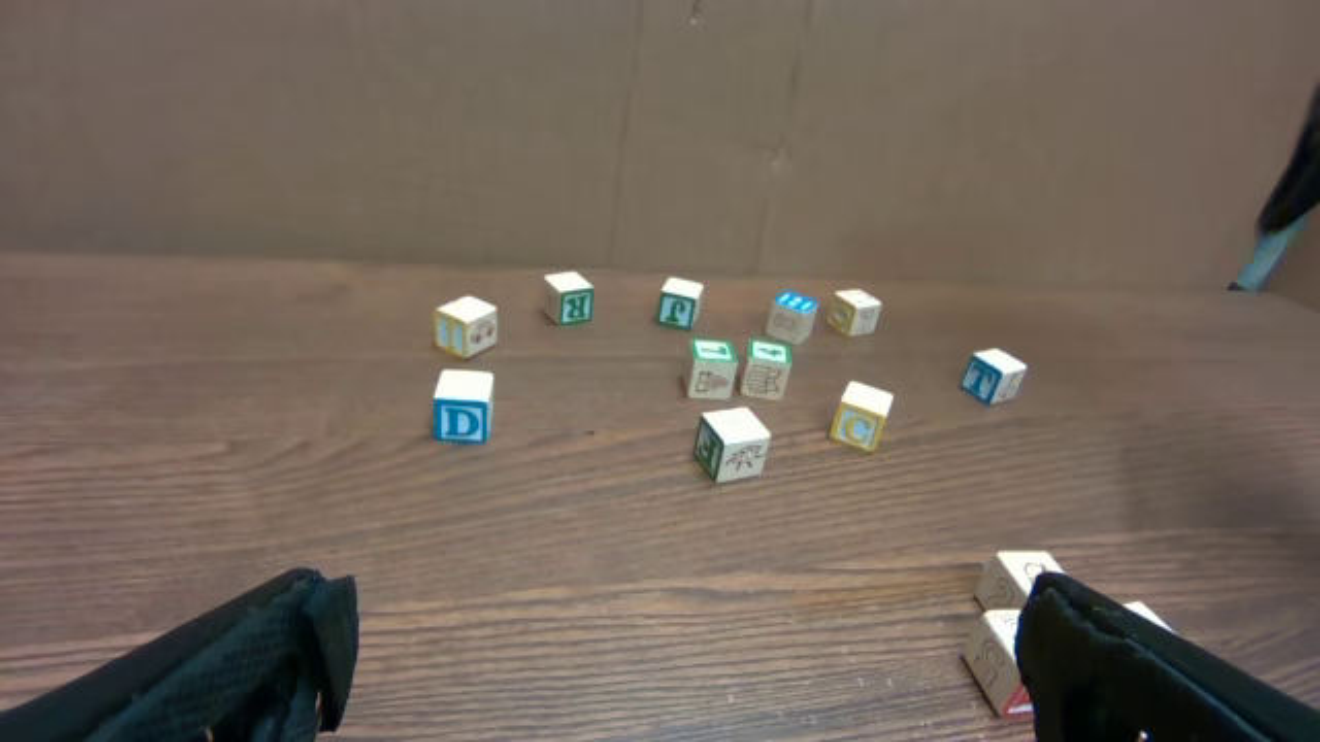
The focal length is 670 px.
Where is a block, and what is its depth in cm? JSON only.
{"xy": [731, 450], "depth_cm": 37.3}
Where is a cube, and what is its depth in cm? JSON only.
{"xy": [993, 378], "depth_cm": 50.2}
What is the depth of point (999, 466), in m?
0.439
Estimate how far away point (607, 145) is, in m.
0.581
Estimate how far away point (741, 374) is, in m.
0.498
